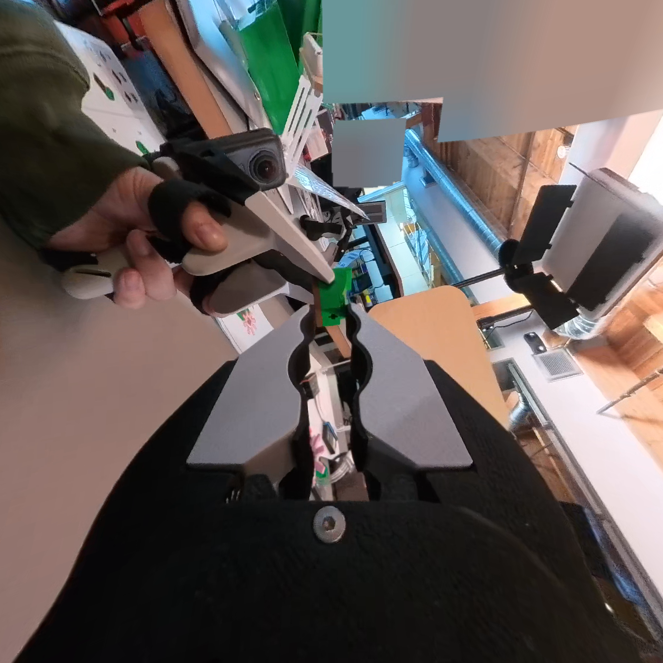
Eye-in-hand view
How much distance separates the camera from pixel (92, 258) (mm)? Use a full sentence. Looking through the camera, pixel (92, 258) is about 165 millimeters away.
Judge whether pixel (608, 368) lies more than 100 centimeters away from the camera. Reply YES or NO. YES
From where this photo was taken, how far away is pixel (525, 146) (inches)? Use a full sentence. Pixel (525, 146) lies at roughly 148 inches from the camera.
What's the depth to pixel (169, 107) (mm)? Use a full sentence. Looking through the camera, pixel (169, 107) is about 351 millimeters away.
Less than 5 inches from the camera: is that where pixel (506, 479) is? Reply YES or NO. YES
